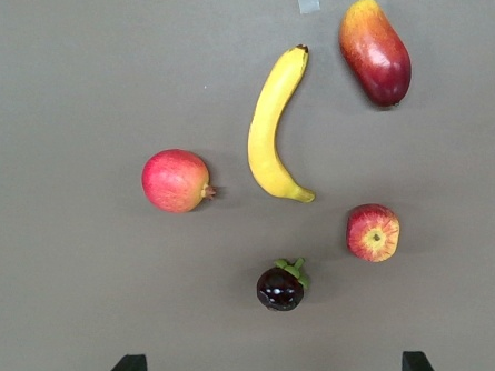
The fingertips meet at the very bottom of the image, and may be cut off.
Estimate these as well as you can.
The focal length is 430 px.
Along the line the hand is pointing, how far ahead of the fingertips does the banana located at (271, 129) lie (millimetres)? No need to be exact.
=> about 359 millimetres
How far in front of the tool tip does the apple located at (373, 232) sit along the tool axis, ignoring sideways offset (millimetres)? No need to be exact.
=> about 347 millimetres
how much to move the arm left or right and up or down so it lines up with the banana located at (271, 129)
I need it in millimetres. No need to be exact.
=> left by 29 millimetres / up by 115 millimetres
